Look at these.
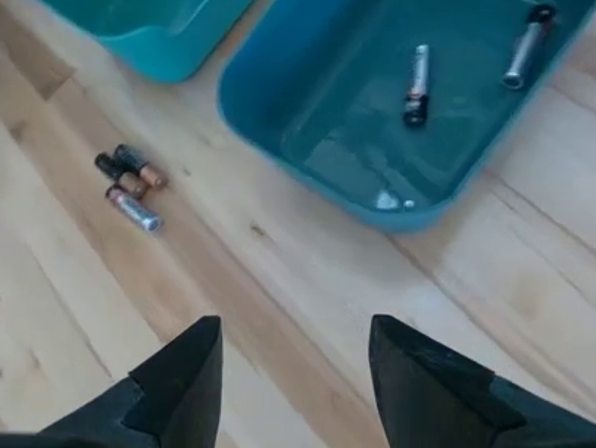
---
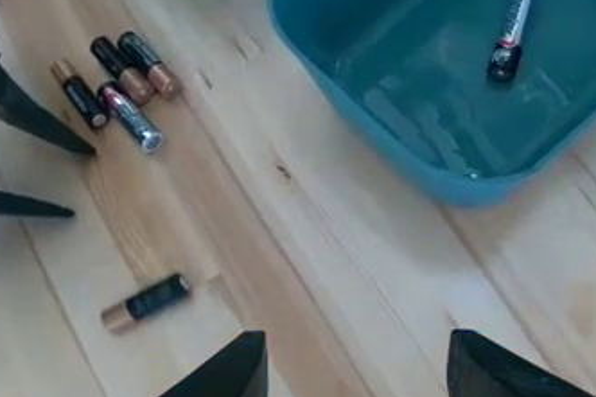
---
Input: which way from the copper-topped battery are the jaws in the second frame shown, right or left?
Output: Right
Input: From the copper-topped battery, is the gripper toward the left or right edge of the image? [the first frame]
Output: Right
